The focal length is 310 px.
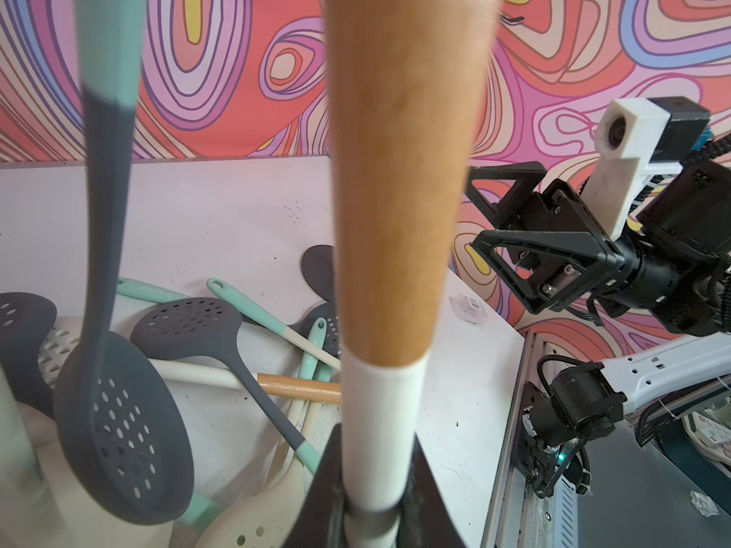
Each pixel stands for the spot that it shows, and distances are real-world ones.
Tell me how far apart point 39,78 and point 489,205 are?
569 millimetres

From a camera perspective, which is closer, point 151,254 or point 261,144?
point 151,254

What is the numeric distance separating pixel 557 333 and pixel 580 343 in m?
0.050

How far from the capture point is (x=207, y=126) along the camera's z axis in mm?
597

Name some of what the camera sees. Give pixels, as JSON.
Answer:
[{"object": "wooden handle", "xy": [400, 189]}]

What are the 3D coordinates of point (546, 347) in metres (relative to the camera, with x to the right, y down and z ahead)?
(0.452, 0.172, 0.763)

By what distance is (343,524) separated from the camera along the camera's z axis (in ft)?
0.223

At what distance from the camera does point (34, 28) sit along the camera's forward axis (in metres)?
0.357

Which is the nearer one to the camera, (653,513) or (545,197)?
(545,197)

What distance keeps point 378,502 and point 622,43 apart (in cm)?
81.8

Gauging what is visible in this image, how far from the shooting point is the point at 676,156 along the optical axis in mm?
201

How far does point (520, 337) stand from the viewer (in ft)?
2.406

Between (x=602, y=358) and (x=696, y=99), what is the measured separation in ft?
1.696

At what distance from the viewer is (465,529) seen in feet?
1.197

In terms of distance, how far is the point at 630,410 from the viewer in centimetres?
44.0

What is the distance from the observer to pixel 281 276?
1.616 feet

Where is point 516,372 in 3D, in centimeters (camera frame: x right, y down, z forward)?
(30.9, 18.8, 62.6)

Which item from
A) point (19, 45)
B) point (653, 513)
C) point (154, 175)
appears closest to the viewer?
point (19, 45)
